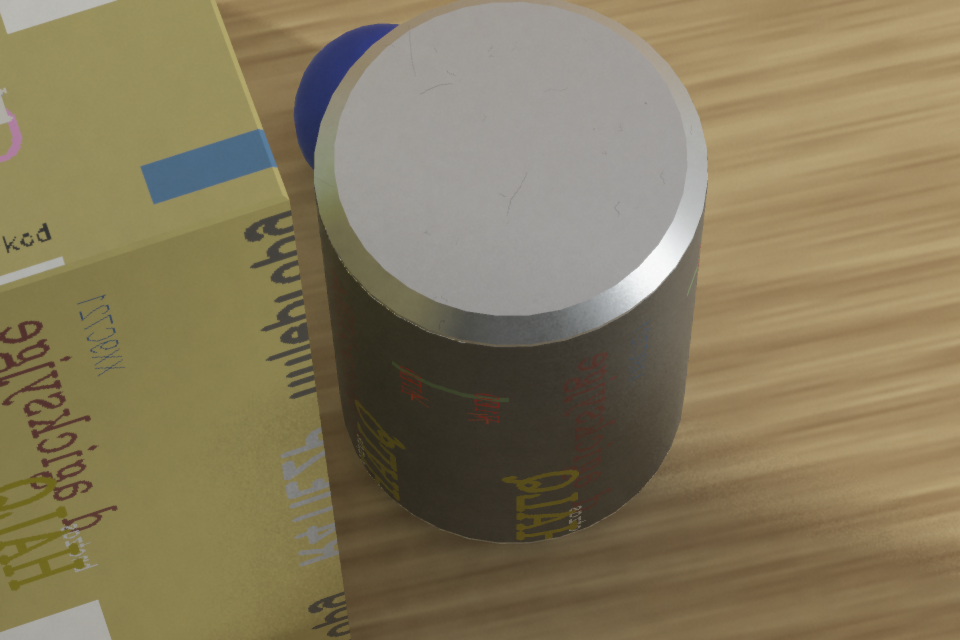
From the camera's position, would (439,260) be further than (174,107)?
Yes

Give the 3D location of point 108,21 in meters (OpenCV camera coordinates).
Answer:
(-0.057, -0.046, 0.521)

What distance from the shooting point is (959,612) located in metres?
0.71

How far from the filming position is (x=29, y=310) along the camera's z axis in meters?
0.51

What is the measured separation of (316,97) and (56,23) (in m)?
0.20

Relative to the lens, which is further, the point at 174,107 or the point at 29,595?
the point at 29,595

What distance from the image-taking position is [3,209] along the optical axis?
508mm

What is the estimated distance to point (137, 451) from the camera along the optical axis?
0.57 metres

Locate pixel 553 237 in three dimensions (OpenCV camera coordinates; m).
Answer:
(0.014, -0.015, 0.621)

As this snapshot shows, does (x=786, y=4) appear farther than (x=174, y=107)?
Yes

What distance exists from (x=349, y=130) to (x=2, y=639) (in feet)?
0.38

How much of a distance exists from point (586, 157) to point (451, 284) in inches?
1.42

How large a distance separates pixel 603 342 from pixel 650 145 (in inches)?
1.49

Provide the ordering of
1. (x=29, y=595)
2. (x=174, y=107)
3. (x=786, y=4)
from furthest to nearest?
(x=786, y=4)
(x=29, y=595)
(x=174, y=107)

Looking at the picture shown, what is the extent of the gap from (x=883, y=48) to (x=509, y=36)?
0.494ft

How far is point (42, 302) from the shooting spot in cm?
51.1

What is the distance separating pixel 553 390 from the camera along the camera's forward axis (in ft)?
2.09

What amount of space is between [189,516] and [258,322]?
0.07 m

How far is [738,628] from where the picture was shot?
2.313ft

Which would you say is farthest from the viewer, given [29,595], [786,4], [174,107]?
[786,4]

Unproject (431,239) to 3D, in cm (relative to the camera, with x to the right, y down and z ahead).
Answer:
(-0.9, -1.5, 62.1)

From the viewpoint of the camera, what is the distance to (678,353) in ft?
2.20

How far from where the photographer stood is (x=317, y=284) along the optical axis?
0.74 m
